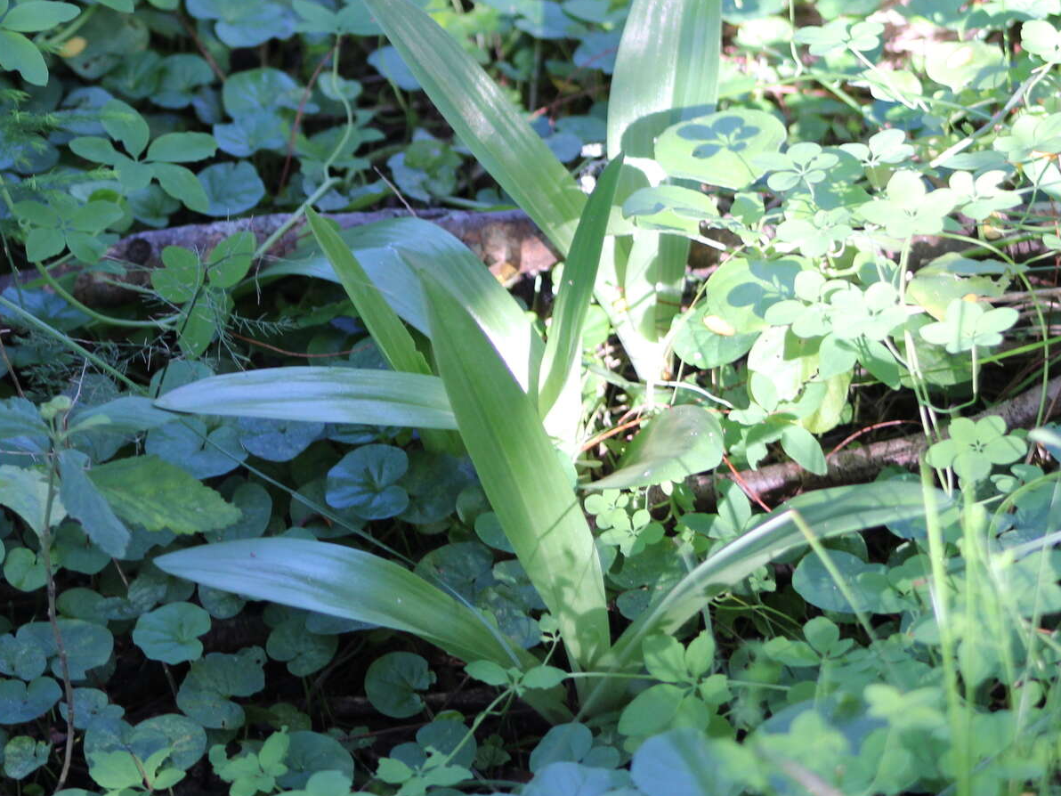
The distance between the lens and the green leaf blade with parallel veins at [479, 112] is 32.0 in.
The estimated depth of the point at [250, 453] from the camera is 30.5 in.
The blade of grass in sunlight at [521, 476] and the green leaf blade with parallel veins at [479, 112] are 8.1 in apart.
